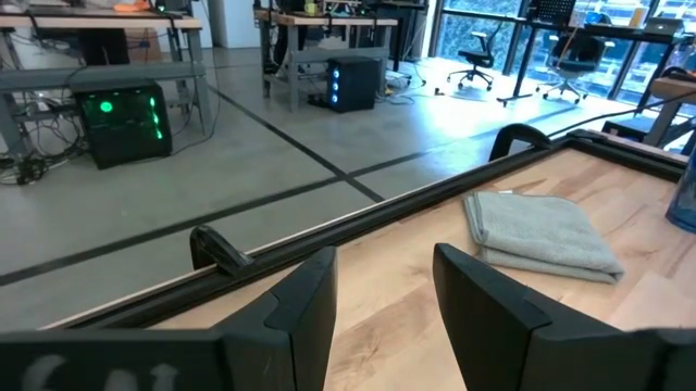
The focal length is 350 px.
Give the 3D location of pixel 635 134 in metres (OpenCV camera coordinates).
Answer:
(1.649, -0.377, 2.022)

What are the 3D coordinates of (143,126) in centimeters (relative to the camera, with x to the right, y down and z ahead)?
(-132.7, -46.2, 222.6)

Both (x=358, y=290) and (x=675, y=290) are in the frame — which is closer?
(x=358, y=290)

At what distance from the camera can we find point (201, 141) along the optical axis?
103.39 inches

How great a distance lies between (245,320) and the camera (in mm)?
62

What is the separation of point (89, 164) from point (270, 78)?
6.066 ft

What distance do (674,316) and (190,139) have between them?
283.0 cm

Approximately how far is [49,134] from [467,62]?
5051 mm

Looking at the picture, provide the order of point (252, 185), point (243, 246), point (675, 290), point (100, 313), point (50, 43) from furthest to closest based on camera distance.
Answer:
point (50, 43), point (252, 185), point (243, 246), point (675, 290), point (100, 313)

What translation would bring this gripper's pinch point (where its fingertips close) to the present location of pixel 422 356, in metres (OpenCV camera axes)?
(0.046, 0.106, 0.167)

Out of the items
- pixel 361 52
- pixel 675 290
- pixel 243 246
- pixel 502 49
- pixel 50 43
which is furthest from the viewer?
pixel 502 49

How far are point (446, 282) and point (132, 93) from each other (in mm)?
2515

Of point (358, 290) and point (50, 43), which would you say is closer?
point (358, 290)

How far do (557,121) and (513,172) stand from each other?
12.009ft

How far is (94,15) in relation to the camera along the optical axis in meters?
2.063

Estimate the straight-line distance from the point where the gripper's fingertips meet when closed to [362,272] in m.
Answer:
0.253

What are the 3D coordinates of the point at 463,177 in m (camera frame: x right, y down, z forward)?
(0.170, -0.033, 0.534)

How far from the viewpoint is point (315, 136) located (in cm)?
283.3

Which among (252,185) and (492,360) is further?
(252,185)

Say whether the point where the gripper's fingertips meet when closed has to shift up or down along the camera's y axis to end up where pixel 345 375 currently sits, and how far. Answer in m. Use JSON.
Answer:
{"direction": "down", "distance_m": 0.111}

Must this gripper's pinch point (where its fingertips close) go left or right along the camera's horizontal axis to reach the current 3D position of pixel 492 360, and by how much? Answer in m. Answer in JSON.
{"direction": "right", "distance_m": 0.018}

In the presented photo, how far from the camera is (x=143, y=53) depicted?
267.9 cm

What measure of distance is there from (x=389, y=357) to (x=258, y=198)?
1809 millimetres

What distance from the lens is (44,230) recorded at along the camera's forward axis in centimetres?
166.5

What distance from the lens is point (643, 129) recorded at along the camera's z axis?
2.032 metres

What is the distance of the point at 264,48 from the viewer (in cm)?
344.1

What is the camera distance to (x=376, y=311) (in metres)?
0.314
